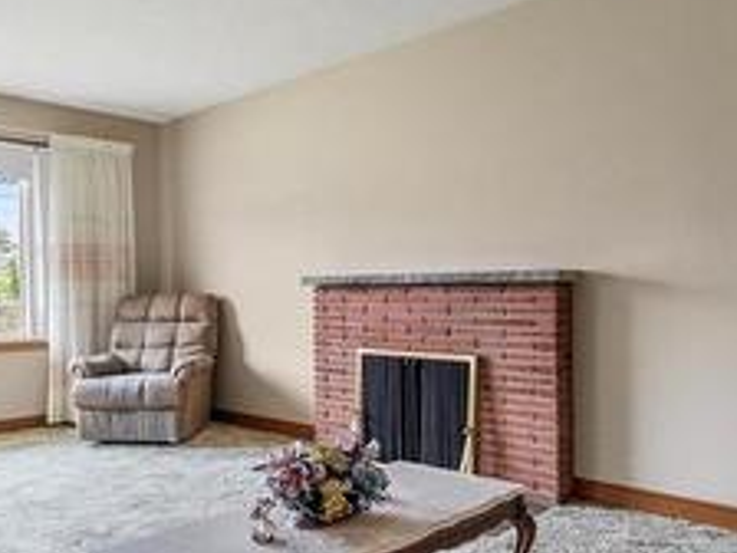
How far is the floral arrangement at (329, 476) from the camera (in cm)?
186.9
